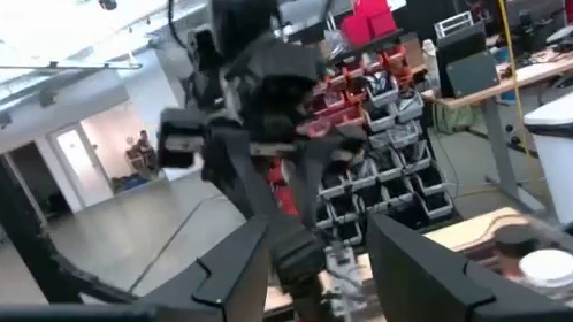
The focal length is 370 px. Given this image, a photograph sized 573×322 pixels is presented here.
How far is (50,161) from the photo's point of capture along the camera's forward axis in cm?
488.8

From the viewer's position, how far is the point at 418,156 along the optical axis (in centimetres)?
212.0

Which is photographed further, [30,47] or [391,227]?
[30,47]

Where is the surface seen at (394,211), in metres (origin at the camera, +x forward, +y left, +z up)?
(2.206, -0.635, -0.297)

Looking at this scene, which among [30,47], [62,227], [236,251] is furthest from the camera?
[62,227]

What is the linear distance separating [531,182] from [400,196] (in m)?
0.90

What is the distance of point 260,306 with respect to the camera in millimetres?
87

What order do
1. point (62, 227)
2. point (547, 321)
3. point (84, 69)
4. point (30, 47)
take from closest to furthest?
1. point (547, 321)
2. point (30, 47)
3. point (84, 69)
4. point (62, 227)

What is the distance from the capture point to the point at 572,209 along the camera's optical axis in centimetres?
181.3

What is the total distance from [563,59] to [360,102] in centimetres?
105.7

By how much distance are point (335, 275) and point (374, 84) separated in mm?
1590

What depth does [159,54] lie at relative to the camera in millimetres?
5040

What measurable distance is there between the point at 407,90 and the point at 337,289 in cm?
170.2

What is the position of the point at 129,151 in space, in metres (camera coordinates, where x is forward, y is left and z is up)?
(5.060, 2.154, 0.132)

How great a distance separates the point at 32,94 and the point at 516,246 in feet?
18.65

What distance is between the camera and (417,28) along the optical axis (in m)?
4.45

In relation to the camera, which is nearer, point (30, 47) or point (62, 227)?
point (30, 47)

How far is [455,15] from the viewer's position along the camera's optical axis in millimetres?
4335

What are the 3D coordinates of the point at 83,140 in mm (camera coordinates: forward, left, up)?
(4912, 2715, 268)

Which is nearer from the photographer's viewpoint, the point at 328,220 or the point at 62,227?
the point at 328,220

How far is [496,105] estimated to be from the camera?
88.78 inches

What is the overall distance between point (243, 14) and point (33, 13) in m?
4.51

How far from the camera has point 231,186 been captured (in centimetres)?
30.5
